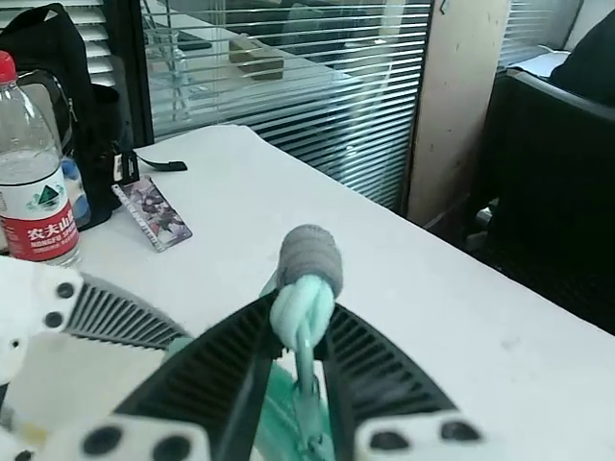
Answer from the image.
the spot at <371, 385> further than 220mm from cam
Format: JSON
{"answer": false}
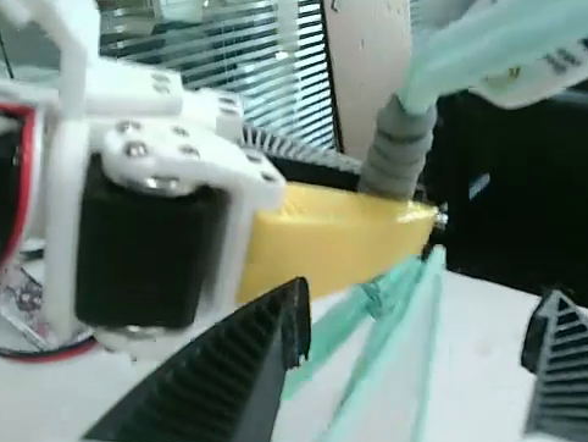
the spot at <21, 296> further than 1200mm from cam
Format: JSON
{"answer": false}
